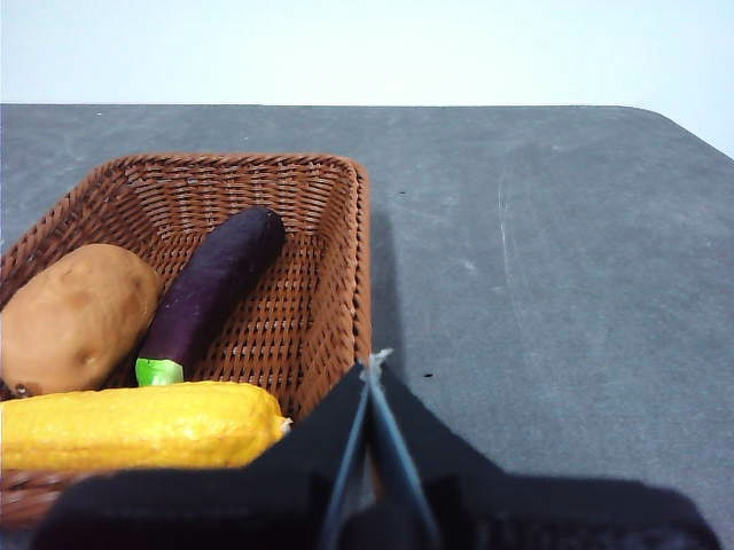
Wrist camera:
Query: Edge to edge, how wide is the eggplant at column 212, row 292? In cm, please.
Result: Around 3.8 cm, I'd say.
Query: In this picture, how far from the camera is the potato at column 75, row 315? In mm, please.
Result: 230 mm, roughly.
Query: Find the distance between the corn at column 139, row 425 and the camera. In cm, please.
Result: Looks like 20.0 cm.
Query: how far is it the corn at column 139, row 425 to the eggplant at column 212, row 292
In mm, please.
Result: I'd say 103 mm.
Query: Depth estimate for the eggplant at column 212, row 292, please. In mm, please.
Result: Approximately 292 mm.
